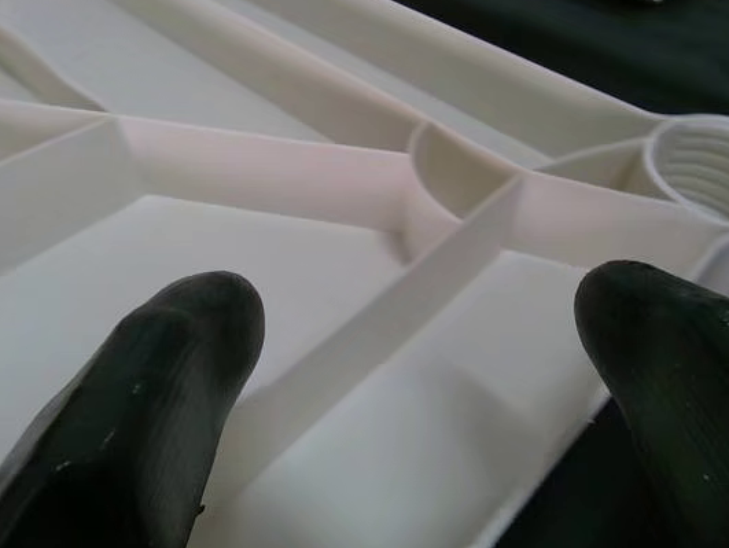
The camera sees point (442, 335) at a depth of 16.0 centimetres.
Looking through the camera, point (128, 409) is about 6.1 centimetres away.
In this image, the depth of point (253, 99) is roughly 24.4 centimetres.
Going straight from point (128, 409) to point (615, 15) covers 35.5 centimetres.
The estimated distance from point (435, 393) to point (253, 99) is 16.0 centimetres.
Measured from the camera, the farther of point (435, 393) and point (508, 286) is point (508, 286).
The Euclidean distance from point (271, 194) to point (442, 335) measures 7.9 centimetres.
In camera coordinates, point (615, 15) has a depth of 32.1 centimetres.
